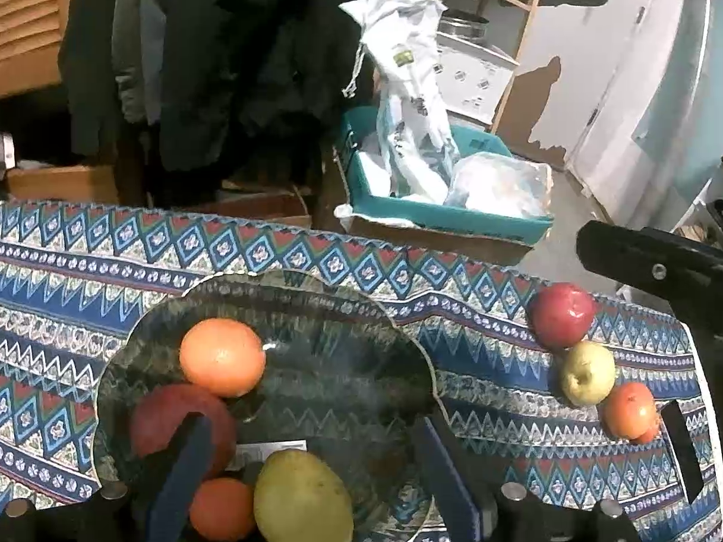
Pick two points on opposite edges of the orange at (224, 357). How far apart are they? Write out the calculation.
Real size: about 6.2 cm
Edges: (184, 337), (261, 375)
Size in pixels = sqrt((261 - 184)^2 + (375 - 337)^2) = 86 px
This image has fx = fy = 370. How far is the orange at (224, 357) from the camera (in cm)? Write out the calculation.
Depth = focal length * real size / size in pixels = 370 * 6.2 / 86 = 26.7 cm
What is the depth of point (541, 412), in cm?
30.4
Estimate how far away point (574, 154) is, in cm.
140.6
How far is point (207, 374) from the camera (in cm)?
24.3
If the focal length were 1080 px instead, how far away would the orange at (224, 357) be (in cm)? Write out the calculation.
Depth = focal length * real size / size in pixels = 1080 * 6.2 / 86 = 77.9 cm
